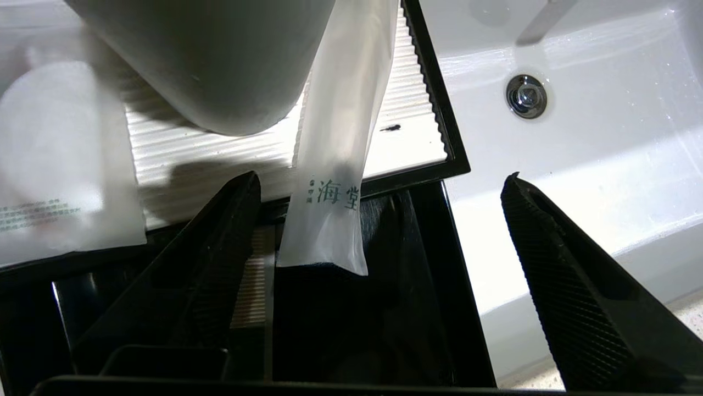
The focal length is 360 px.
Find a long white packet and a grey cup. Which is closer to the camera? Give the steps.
Long white packet: pixel (335, 165), depth ≈ 14.0 cm
Grey cup: pixel (208, 61), depth ≈ 8.3 cm
Compare the depths: 8.3 < 14.0
Closer to the camera: grey cup
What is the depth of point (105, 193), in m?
0.13
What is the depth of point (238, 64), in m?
0.09
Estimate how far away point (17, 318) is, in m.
0.15
